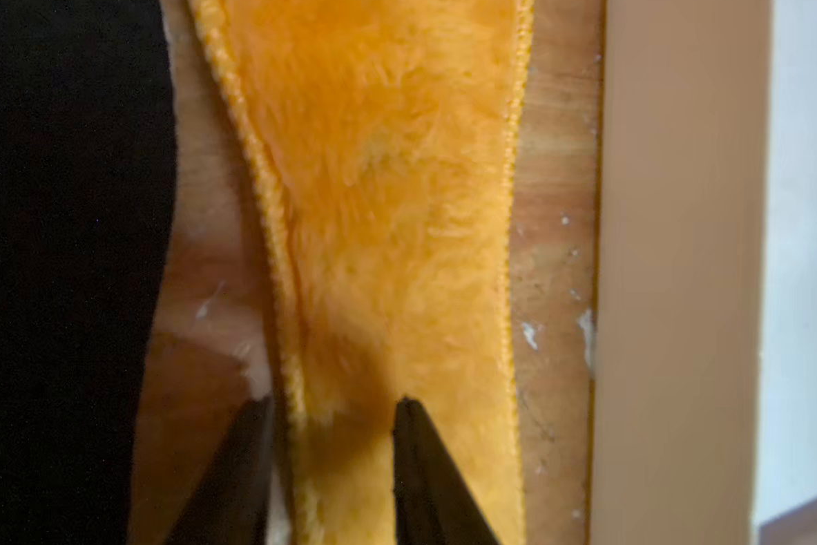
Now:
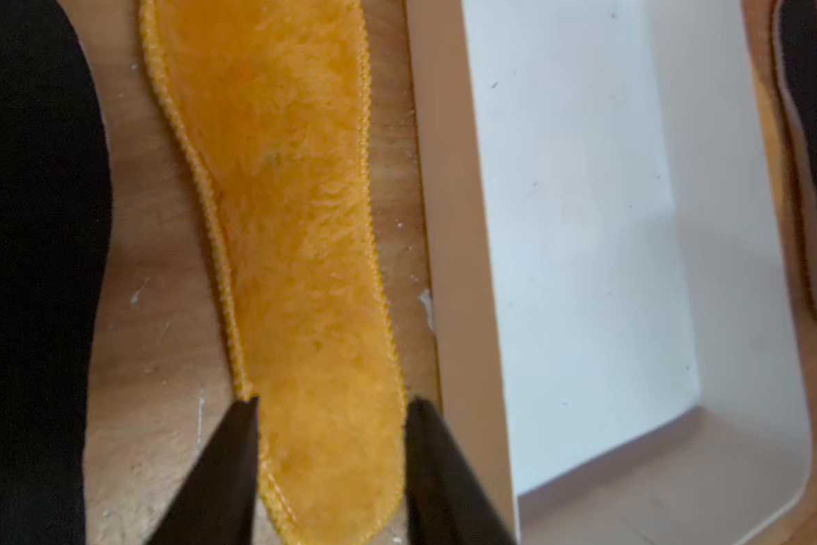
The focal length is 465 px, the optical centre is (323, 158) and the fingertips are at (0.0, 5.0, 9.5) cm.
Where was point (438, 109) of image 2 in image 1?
[664, 57]
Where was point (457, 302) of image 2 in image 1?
[639, 328]
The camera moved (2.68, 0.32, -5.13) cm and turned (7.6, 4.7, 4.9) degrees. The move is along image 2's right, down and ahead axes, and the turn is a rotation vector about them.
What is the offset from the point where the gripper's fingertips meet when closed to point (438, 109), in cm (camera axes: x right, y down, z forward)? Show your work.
Match in image 1: (664, 57)
Lens distortion: small
With the camera's turn undone = (664, 57) rotated by (-7.6, -4.7, -4.9) degrees = (595, 99)
Disparity in x = 595 - 438 = 157 px
Pixels from centre = 595 - 323 = 272 px
Depth = (focal length × move right - pixels from centre × move ahead) / disparity = (465 × 2.68 - 272 × (-5.13)) / 157 = (1246.2 - (-1395.36)) / 157 = 2641.56 / 157 = 16.8 cm
Right of the camera = (x - centre x) × depth / focal length = (438 - 323) × 16.8 / 465 = 4.2 cm
Down from the camera = (y - centre y) × depth / focal length = (109 - 158) × 16.8 / 465 = -1.8 cm
Offset = (right, down, depth) - fingertips = (4.2, -1.8, 16.8) - (0.0, 5.0, 9.5) = (4.2, -6.8, 7.3) cm
Is that point where the fingertips would close? no
